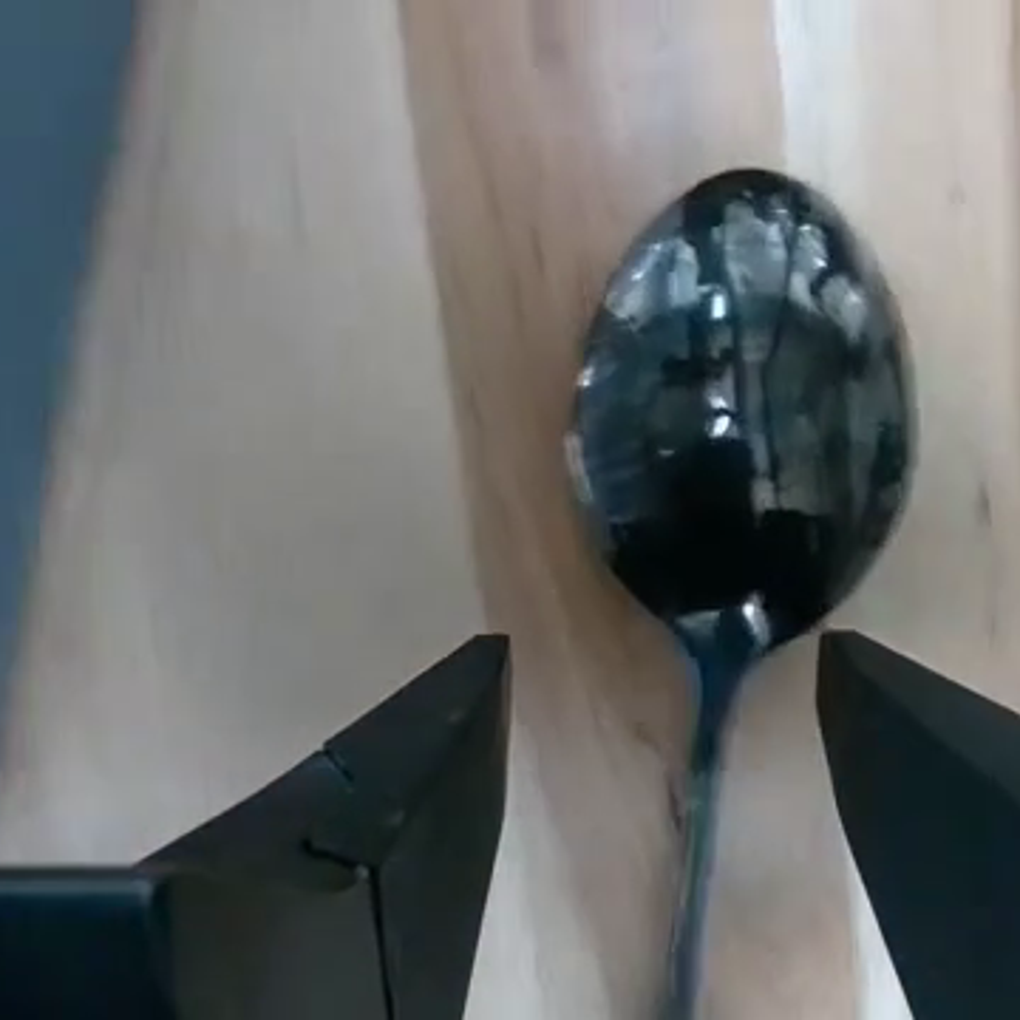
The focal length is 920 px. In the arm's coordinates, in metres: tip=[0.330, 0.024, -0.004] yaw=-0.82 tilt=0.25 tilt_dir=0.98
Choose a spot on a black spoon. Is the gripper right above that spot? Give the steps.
Black spoon: at (738, 443)
Spot straight below the gripper: (672, 664)
Error right in the image: about 0.007 m
Error up in the image: about 0.028 m
Image right, in the arm's axes = (cos(yaw), sin(yaw)) = (cos(-0.82), sin(-0.82)) = (0.682, -0.731)
Image up, in the arm's axes = (-sin(yaw), cos(yaw)) = (0.731, 0.682)
Move = error right * image right + error up * image up = 0.007 * (0.682, -0.731) + 0.028 * (0.731, 0.682) = (0.025, 0.014) m
Target = tip + move = (0.330, 0.024) + (0.025, 0.014) = (0.355, 0.038) m
Length of the move = sqrt(0.025^2 + 0.014^2) = 0.029 m
Lined up (within 0.02 m)? 0.029 >= 0.02, so no
